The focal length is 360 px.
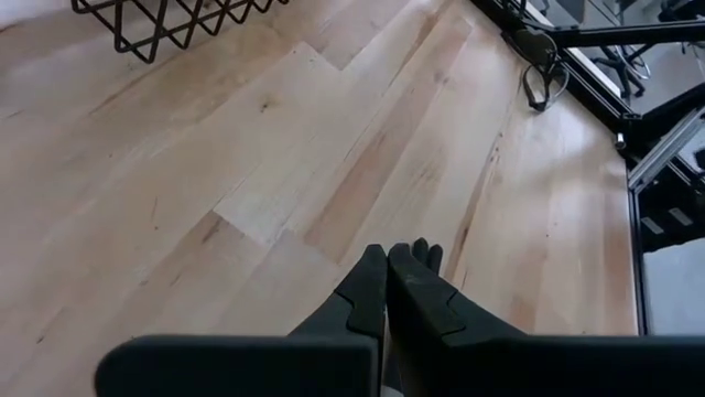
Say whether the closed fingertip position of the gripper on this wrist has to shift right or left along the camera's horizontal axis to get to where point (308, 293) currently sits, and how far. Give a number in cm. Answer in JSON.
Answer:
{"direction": "left", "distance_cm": 3.9}

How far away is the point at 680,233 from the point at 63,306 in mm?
853

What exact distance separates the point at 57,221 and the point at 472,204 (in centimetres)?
30.1

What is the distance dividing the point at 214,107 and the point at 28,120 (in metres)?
0.099

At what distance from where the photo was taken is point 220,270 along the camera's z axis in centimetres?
20.3

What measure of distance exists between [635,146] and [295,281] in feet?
1.970

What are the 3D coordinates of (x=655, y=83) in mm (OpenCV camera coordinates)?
(2863, -1123, 3355)

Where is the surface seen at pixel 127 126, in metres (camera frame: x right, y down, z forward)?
(-0.136, -0.045, 0.212)

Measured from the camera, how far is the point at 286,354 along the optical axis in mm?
35

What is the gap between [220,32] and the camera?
0.277 metres

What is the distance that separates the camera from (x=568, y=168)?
1.488 ft

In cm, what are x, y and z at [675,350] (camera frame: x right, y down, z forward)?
(3.2, 1.5, 3.5)

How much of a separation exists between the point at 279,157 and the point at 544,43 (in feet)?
1.533

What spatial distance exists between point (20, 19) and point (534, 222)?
0.434 m

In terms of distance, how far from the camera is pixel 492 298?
295 millimetres

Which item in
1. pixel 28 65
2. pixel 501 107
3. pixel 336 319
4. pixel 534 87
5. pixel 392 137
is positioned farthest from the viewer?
pixel 534 87

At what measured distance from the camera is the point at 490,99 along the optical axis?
432 millimetres

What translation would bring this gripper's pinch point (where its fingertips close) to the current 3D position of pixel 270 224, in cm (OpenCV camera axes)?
(-6.4, -0.4, 12.0)

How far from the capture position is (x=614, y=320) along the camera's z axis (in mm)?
361

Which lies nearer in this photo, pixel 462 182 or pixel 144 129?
pixel 144 129

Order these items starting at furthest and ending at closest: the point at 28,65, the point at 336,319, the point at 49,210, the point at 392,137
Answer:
the point at 392,137
the point at 28,65
the point at 49,210
the point at 336,319

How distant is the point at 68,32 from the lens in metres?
0.218

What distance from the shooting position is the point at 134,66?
0.230 meters

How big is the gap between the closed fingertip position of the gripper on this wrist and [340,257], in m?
0.137

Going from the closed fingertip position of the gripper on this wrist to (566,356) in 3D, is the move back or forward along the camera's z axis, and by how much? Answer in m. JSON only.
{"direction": "back", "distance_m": 0.074}

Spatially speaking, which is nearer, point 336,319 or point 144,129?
point 336,319
